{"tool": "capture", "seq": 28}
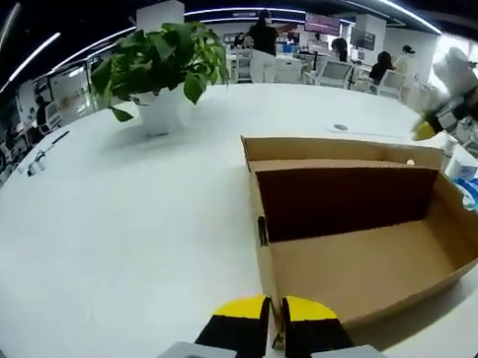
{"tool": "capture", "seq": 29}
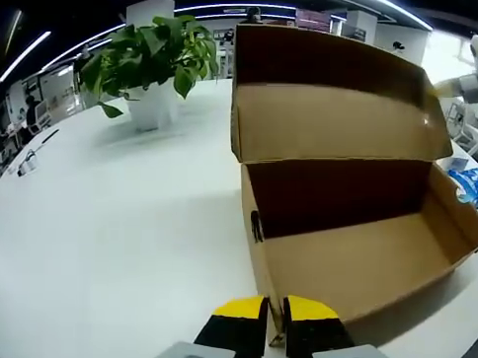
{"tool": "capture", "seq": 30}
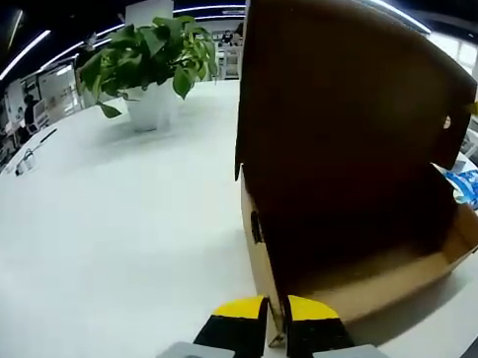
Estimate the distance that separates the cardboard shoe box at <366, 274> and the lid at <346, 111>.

Best guess: 16.6 cm.

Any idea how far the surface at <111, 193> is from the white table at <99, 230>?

The distance is about 8.0 cm.

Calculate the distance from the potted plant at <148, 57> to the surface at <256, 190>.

approx 36.8 cm

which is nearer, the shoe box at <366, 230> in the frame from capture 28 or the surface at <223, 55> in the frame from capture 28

The shoe box at <366, 230> in the frame from capture 28 is closer to the camera.

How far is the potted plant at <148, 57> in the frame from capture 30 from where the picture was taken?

It's 34.9 cm away.

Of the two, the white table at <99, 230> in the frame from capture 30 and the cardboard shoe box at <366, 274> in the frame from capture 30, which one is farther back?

Farther: the white table

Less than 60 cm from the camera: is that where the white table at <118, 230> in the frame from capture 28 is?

yes

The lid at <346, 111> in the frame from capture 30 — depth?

It's about 16.0 cm away.

